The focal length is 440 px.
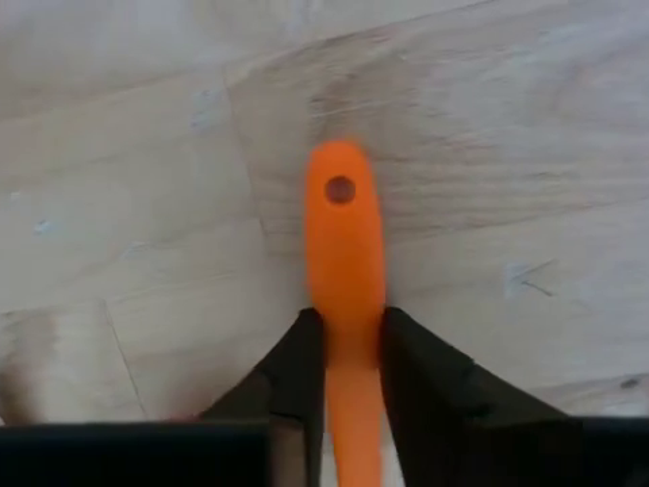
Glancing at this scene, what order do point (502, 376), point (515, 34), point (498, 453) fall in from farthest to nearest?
point (502, 376), point (515, 34), point (498, 453)

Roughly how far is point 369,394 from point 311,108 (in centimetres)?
7.0

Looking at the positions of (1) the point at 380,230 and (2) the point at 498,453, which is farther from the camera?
(1) the point at 380,230

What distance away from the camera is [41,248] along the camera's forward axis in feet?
0.36

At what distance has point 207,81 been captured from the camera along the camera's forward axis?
96 millimetres

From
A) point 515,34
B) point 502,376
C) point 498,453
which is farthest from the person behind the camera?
point 502,376

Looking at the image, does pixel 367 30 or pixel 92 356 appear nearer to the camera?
pixel 367 30

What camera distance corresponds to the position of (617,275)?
100 mm

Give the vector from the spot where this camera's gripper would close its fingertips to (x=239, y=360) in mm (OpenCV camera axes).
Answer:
(-28, 11, 6)

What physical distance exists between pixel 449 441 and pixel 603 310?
0.06 m

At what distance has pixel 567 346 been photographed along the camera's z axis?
0.349 ft

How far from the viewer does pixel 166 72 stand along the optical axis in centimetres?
9.6

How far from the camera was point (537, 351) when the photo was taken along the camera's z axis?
10.7 cm

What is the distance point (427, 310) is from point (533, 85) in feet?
0.18

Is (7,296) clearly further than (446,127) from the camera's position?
Yes

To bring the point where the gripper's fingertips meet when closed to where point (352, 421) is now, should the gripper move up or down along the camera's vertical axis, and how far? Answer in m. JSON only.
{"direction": "down", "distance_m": 0.026}

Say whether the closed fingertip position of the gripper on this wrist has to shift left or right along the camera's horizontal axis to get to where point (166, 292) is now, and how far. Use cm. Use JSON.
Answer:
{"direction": "left", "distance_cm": 4.6}

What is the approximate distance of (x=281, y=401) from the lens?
0.06 meters

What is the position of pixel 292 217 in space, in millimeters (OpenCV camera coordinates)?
(-8, -6, 103)

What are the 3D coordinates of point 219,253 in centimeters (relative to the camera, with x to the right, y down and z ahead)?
(-2.6, 0.3, 10.7)

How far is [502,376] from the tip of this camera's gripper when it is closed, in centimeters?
4.1

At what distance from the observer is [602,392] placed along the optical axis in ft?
0.36

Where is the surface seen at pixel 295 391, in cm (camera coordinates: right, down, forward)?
(-0.4, 2.2, 6.5)

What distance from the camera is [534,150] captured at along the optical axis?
0.09 metres

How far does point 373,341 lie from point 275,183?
45mm

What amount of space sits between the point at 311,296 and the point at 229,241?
0.95 inches

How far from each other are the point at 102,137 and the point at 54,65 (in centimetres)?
1.9
